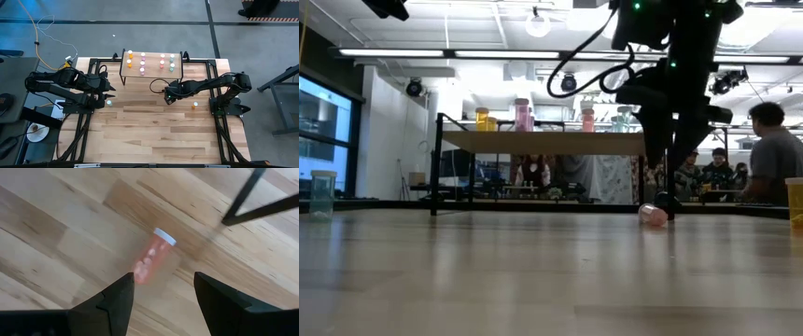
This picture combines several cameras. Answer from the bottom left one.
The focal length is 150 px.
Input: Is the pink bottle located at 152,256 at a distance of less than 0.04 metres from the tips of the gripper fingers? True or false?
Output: false
